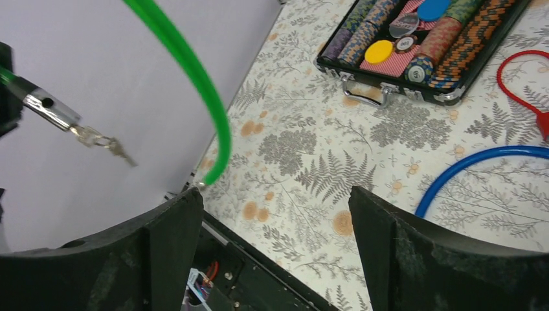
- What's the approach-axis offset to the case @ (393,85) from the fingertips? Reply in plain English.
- The forward distance from the fingertips along the gripper's axis to the case @ (393,85) is 29.2 cm.
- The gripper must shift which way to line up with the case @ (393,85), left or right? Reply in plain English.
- The lateral correction needed for the case @ (393,85) is to the right.
